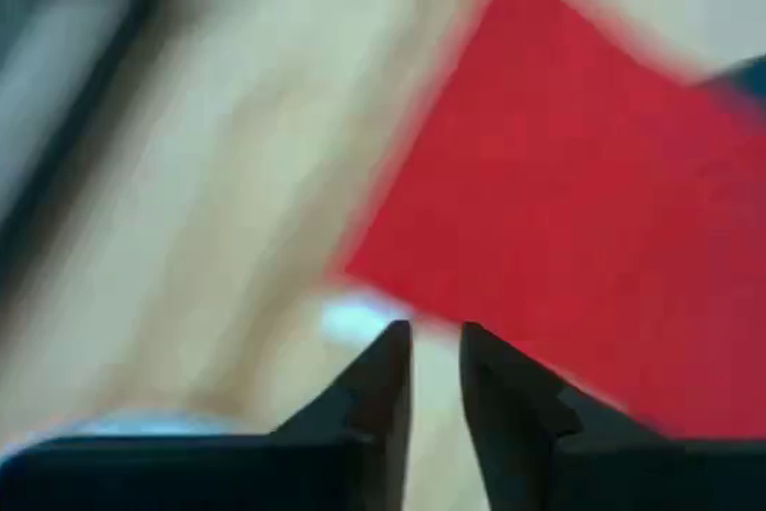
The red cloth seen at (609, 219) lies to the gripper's right.
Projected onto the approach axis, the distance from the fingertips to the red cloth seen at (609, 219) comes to 18.3cm.
